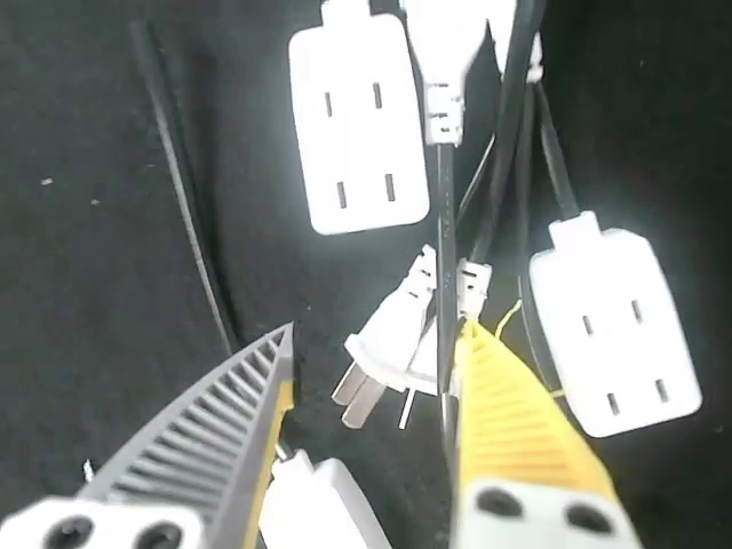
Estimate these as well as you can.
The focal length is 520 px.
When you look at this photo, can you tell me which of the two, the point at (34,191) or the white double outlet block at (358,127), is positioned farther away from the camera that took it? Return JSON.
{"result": "point at (34,191)"}

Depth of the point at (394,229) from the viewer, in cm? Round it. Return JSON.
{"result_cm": 15}

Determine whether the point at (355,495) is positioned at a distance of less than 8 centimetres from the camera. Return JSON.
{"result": false}

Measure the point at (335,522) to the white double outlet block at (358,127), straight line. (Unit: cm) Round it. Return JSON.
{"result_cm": 11}

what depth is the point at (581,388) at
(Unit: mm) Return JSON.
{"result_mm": 136}

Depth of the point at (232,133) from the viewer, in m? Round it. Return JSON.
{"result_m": 0.15}

